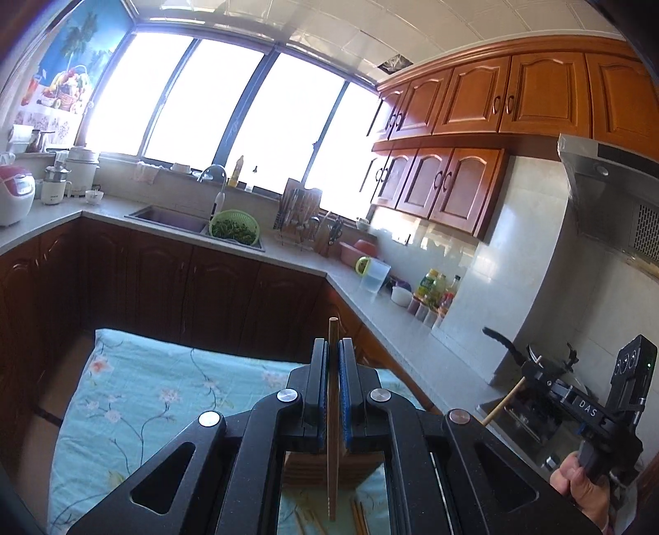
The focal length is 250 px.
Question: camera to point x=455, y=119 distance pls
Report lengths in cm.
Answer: 100.1 centimetres

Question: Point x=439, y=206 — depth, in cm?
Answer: 119.5 centimetres

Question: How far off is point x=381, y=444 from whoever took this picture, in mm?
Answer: 67 millimetres

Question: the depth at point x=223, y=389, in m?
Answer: 0.449 metres

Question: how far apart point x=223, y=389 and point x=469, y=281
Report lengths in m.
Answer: 1.025 metres

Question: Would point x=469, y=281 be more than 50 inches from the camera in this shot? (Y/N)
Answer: N

